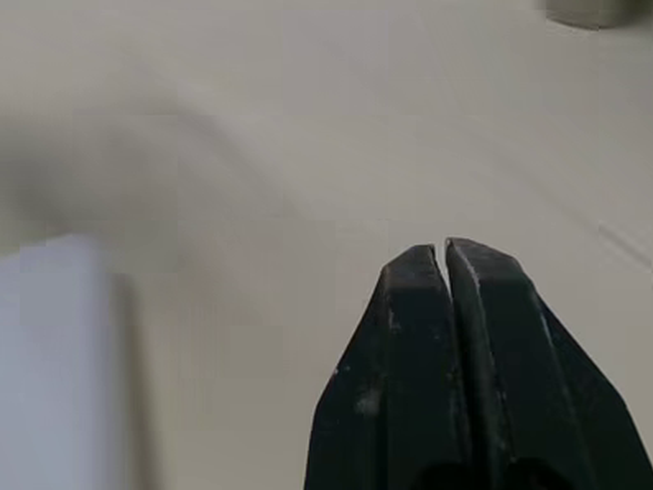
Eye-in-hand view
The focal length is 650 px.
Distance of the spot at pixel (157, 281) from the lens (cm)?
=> 25.3 centimetres
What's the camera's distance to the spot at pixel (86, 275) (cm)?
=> 26.0 centimetres
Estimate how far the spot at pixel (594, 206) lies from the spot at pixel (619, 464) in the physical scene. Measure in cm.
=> 21.9 centimetres
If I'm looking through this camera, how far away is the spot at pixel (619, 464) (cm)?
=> 6.0 centimetres
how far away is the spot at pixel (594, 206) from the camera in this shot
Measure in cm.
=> 25.8 centimetres
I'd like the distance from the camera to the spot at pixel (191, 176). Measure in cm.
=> 30.3 centimetres
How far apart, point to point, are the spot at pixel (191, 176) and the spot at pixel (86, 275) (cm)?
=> 6.9 centimetres
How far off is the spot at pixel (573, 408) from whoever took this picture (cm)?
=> 6.3 centimetres
